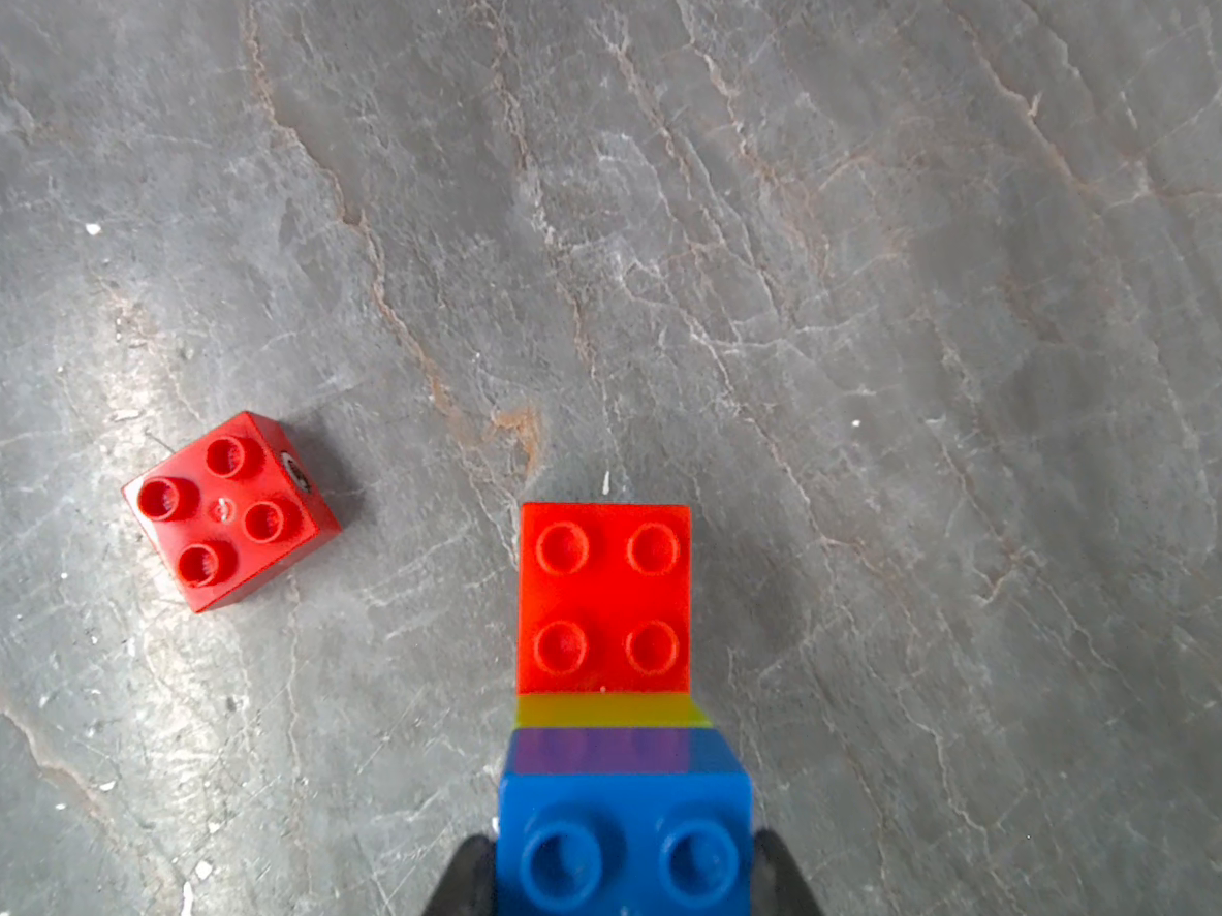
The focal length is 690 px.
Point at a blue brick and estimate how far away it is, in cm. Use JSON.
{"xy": [621, 865], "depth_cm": 8.2}
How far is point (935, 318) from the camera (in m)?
0.198
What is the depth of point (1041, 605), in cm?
19.5
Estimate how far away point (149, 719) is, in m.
0.169
